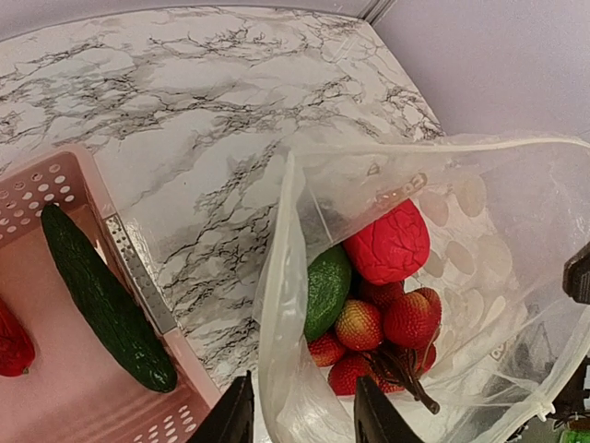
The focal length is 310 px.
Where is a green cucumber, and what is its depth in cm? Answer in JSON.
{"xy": [120, 323], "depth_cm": 18.5}
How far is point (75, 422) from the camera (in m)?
0.170
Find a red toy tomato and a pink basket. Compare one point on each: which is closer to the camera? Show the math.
Red toy tomato: pixel (390, 249), depth ≈ 20.4 cm
Pink basket: pixel (76, 396), depth ≈ 17.9 cm
Comparison: 17.9 < 20.4
Answer: pink basket
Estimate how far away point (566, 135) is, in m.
0.375
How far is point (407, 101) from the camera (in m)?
0.506
